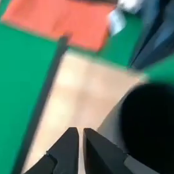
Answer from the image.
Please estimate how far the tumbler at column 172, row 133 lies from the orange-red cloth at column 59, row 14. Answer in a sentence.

It's about 410 mm.

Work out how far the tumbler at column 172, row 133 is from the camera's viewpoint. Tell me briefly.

Somewhere near 168 mm.

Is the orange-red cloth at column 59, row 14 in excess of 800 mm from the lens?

No

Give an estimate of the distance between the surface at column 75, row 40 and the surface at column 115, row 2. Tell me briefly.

Around 151 mm, point to point.

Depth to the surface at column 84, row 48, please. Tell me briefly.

Depth: 476 mm.

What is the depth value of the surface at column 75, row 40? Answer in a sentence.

That's 477 mm.

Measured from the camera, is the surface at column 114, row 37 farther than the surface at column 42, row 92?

Yes

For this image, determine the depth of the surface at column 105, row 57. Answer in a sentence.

I'd estimate 483 mm.

